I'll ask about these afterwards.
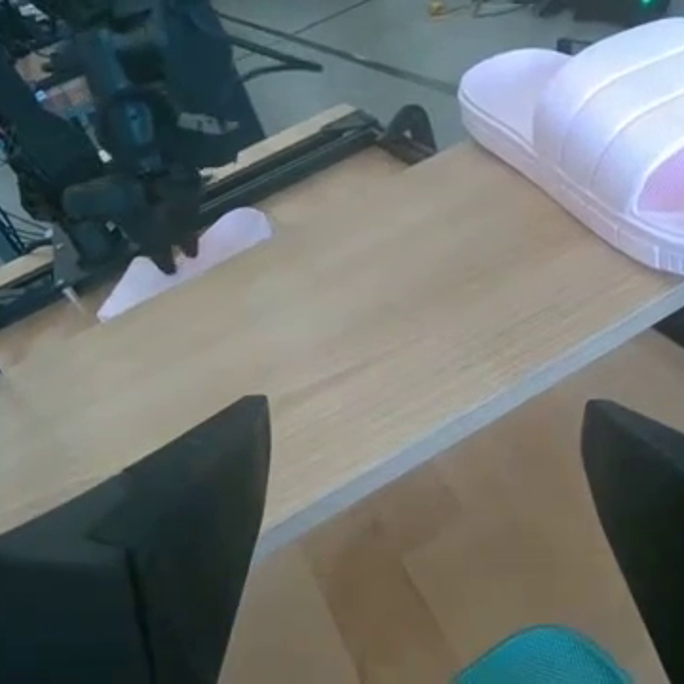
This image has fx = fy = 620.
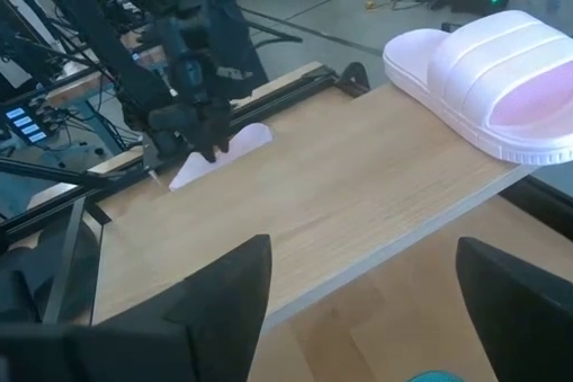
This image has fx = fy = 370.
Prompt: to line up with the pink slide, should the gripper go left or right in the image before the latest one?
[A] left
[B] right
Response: [B] right

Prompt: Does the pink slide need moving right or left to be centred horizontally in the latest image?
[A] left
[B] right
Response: [A] left

